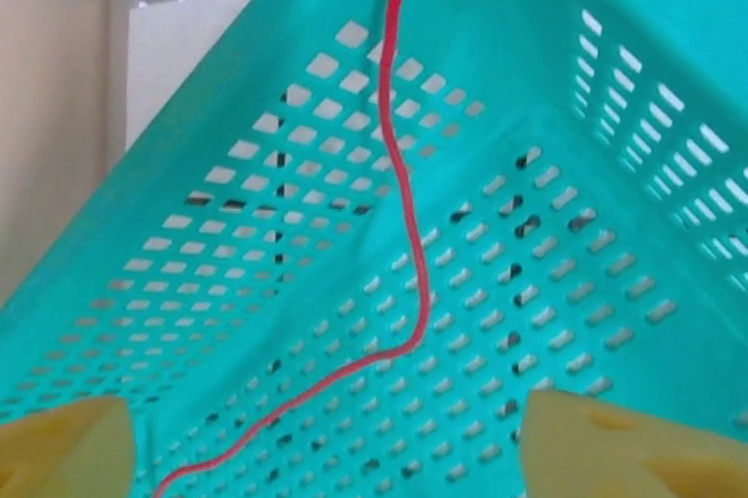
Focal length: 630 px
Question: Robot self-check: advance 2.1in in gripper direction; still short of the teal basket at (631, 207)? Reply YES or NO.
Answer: YES

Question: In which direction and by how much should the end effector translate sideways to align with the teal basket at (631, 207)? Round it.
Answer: Close to 10cm to the right.

